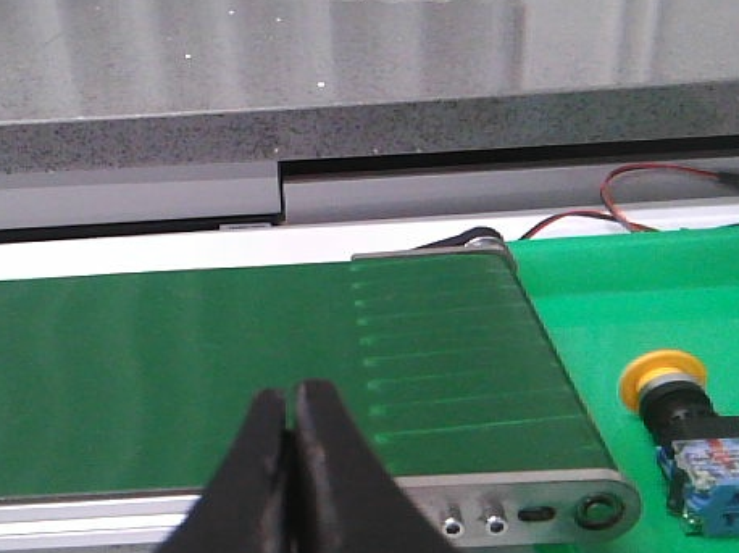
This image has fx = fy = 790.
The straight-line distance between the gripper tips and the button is 27cm.
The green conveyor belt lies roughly 22cm from the fingertips.
